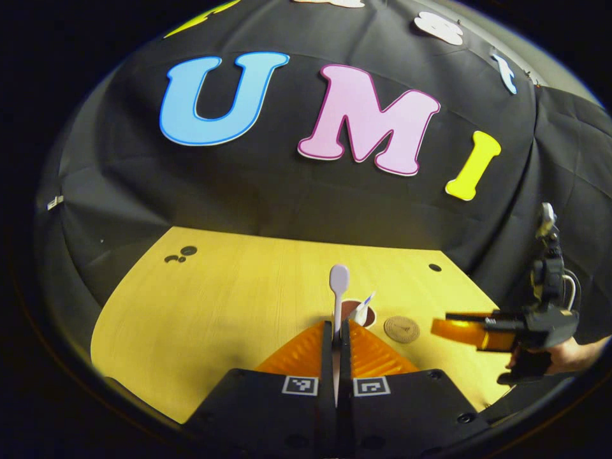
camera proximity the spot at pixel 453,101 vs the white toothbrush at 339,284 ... the white toothbrush at 339,284
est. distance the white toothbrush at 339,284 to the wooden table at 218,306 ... 35 centimeters
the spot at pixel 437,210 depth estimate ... 61 centimeters
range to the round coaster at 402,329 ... 37 centimeters
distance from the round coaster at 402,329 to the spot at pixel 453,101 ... 74 centimeters
